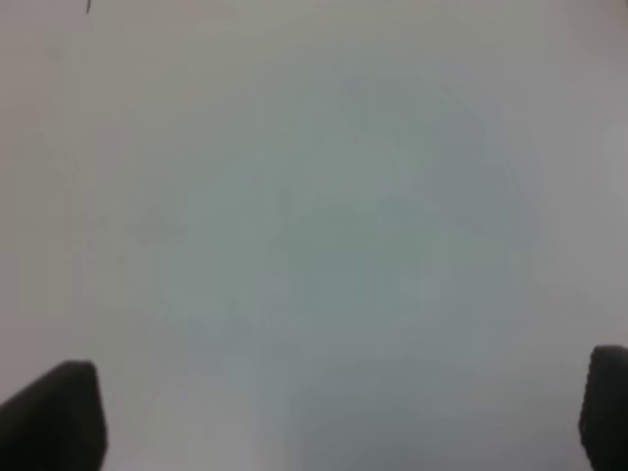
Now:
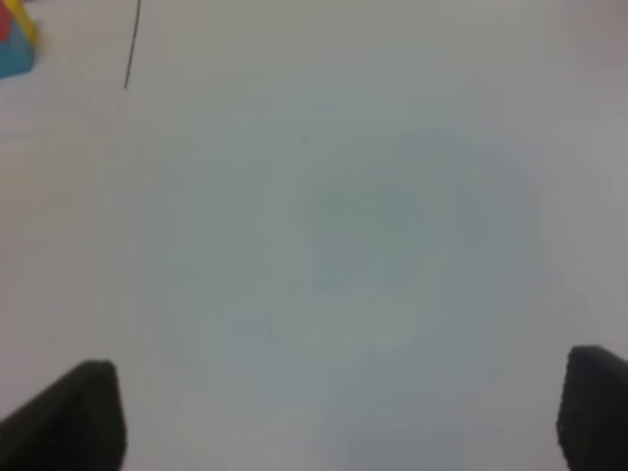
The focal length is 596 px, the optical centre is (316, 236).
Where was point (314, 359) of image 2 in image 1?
[272, 333]
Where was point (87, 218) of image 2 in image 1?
[49, 156]
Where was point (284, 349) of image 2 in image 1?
[244, 320]
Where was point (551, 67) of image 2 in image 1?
[537, 49]
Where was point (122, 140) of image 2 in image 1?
[88, 70]
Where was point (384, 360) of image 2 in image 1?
[338, 341]
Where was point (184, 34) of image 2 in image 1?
out of view
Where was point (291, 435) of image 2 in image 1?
[245, 405]
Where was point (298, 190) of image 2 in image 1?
[271, 154]
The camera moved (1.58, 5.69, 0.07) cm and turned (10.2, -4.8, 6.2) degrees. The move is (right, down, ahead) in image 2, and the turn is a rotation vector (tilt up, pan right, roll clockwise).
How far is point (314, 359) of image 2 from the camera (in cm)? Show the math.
Match in image 1: (272, 333)
Lens distortion: small
Corrected for the turn = (272, 333) rotated by (-10.2, 4.8, -6.2) degrees = (338, 448)
Shift in y = 448 - 359 = 89 px
Pixels from centre = 448 - 236 = 212 px
Depth = (focal length · move down - pixels from centre · move ahead) / shift = (596 · 5.69 - 212 · 0.07) / 89 = (3391.24 - 14.84) / 89 = 3376.4 / 89 = 37.9 cm
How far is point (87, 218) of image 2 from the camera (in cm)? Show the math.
Match in image 1: (49, 156)
Lens distortion: small
Corrected for the turn = (49, 156) rotated by (-10.2, 4.8, -6.2) degrees = (107, 289)
Shift in y = 289 - 218 = 71 px
Pixels from centre = 289 - 236 = 53 px
Depth = (focal length · move down - pixels from centre · move ahead) / shift = (596 · 5.69 - 53 · 0.07) / 71 = (3391.24 - 3.71) / 71 = 3387.53 / 71 = 47.7 cm
